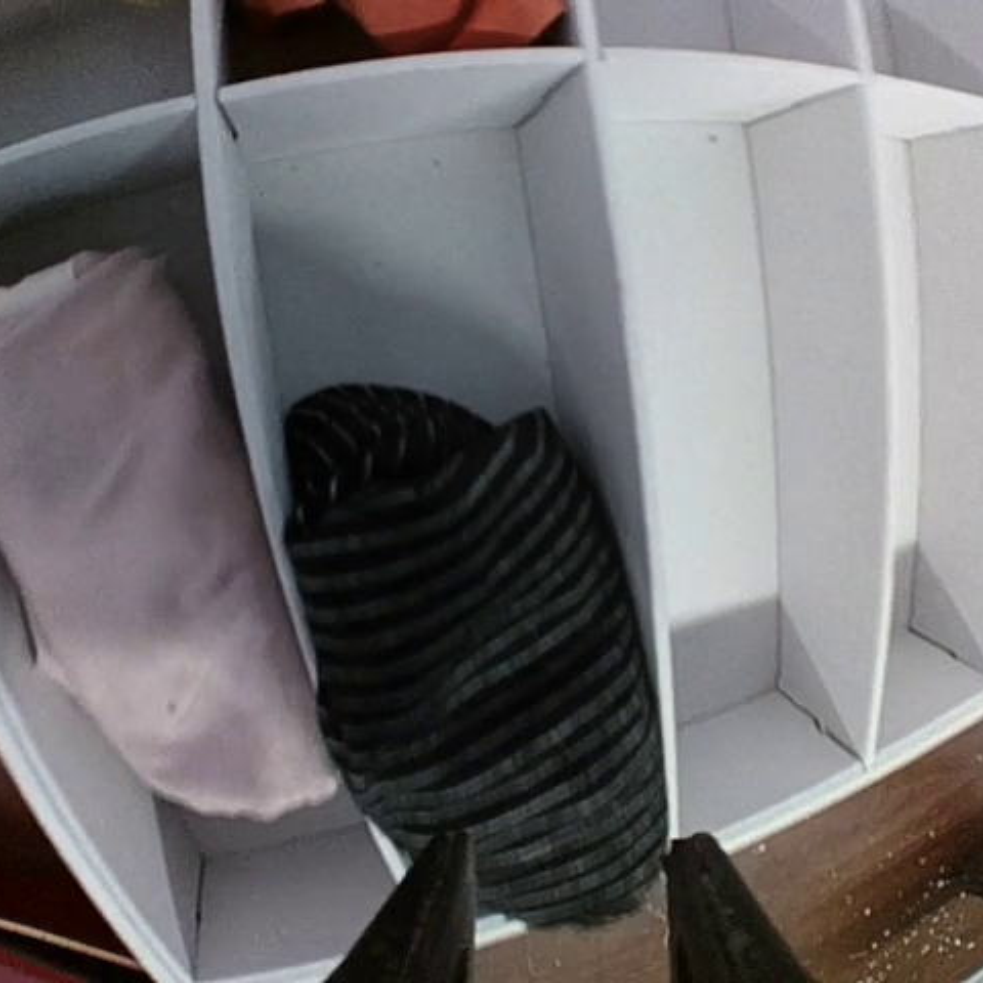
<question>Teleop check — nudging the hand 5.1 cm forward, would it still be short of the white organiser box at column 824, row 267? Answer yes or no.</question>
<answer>yes</answer>
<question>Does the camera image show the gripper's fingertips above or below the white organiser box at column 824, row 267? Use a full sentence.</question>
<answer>In the camera image, the gripper's fingertips are below the white organiser box at column 824, row 267.</answer>
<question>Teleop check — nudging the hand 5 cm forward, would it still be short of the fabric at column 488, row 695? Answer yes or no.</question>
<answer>no</answer>
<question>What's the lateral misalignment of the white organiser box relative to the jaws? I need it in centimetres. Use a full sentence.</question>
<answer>Lining my fingers up with the white organiser box takes a sideways move of 5.5 cm right.</answer>
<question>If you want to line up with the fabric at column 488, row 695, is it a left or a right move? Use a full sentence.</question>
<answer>Horizontally, the fabric at column 488, row 695 is offset from the gripper to the left.</answer>
